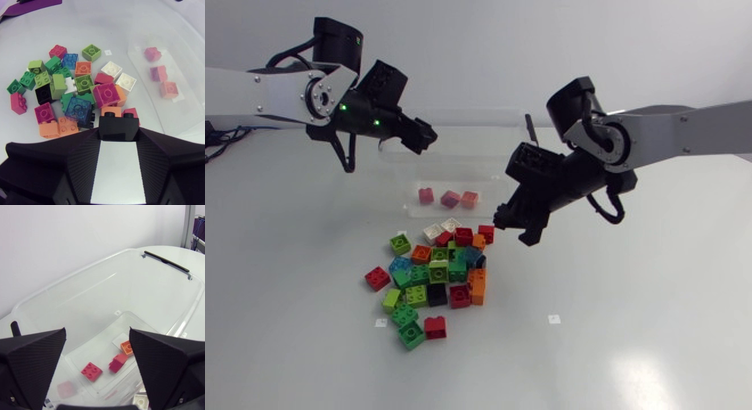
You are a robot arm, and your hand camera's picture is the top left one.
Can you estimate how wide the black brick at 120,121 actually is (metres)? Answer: 0.018 metres
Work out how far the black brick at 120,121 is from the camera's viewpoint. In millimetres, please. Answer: 97 millimetres
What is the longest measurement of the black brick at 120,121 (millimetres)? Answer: 30 millimetres
